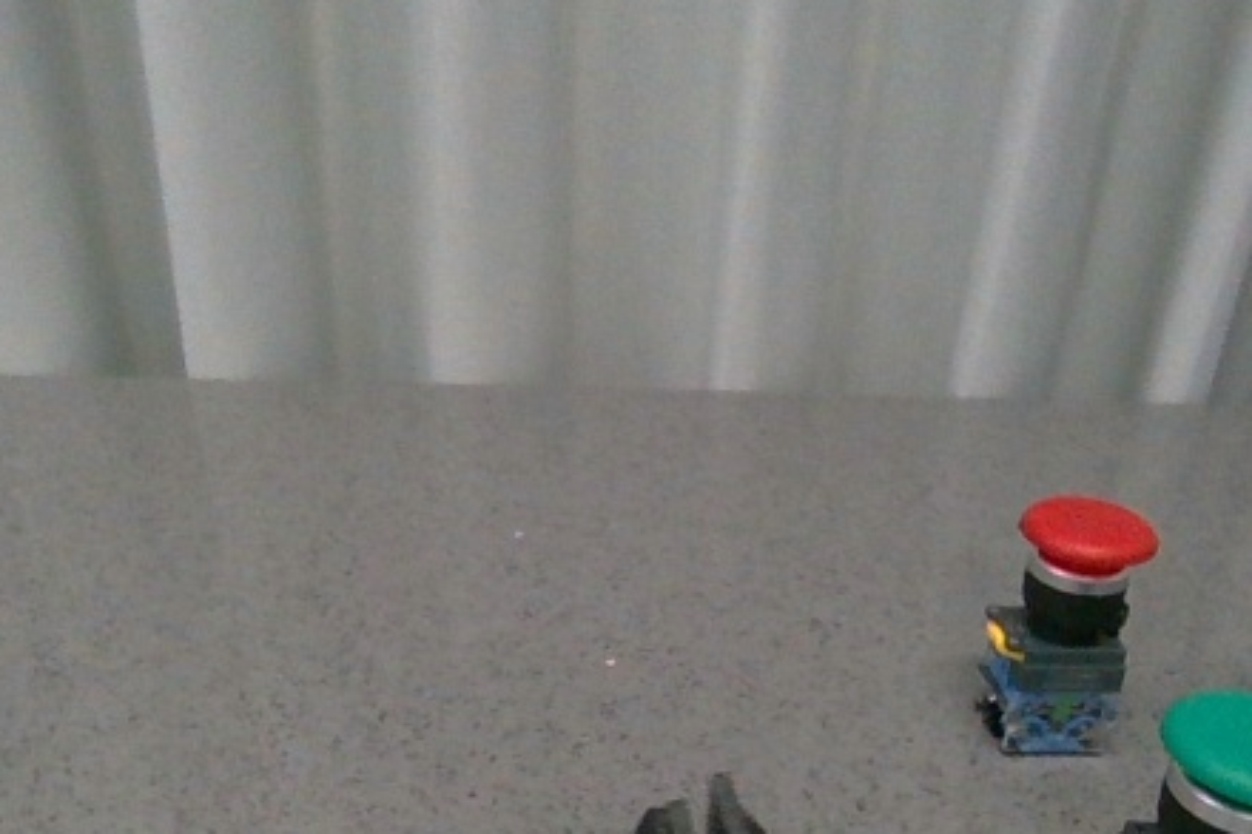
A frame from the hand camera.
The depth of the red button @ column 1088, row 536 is 0.327 m.
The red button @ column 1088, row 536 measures 0.037 m across.
